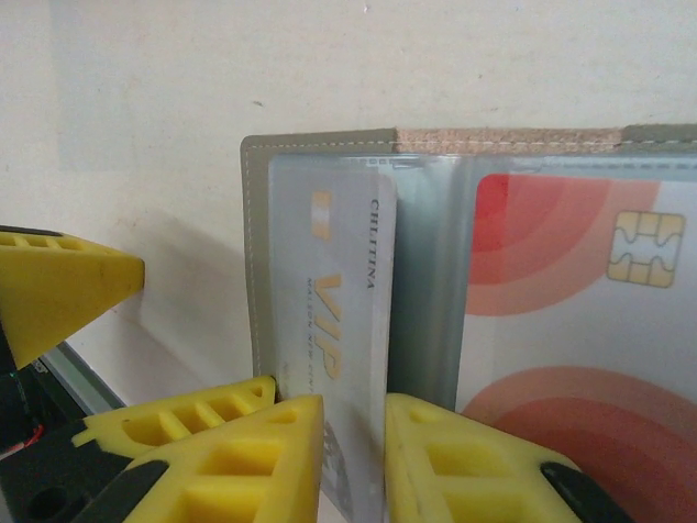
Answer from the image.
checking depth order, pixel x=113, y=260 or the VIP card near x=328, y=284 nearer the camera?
The VIP card near x=328, y=284.
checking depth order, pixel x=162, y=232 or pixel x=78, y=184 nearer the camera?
Pixel x=162, y=232.
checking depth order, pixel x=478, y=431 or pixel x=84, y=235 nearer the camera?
Pixel x=478, y=431.
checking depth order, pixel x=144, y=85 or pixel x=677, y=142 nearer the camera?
Pixel x=677, y=142.
